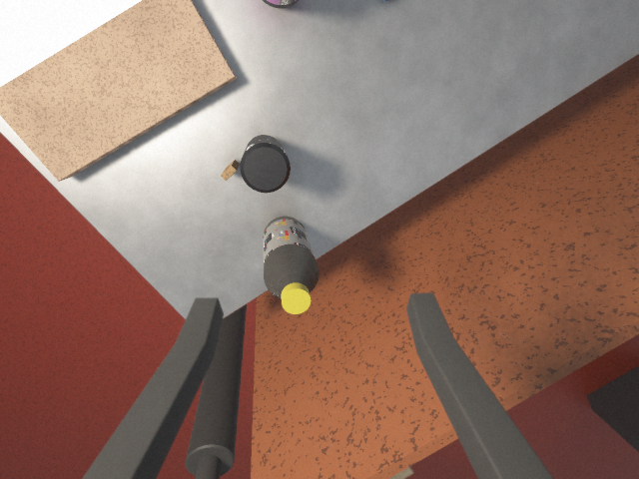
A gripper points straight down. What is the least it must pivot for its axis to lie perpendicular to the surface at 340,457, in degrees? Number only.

90

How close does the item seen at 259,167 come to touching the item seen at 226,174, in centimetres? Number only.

1.1

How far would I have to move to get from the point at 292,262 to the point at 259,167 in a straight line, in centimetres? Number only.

11.0

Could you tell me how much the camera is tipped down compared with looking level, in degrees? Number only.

67

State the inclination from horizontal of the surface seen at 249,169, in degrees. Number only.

2

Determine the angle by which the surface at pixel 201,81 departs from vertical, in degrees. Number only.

90

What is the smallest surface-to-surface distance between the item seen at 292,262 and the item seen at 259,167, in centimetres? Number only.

6.9

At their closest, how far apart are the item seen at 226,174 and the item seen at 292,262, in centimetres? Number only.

9.1

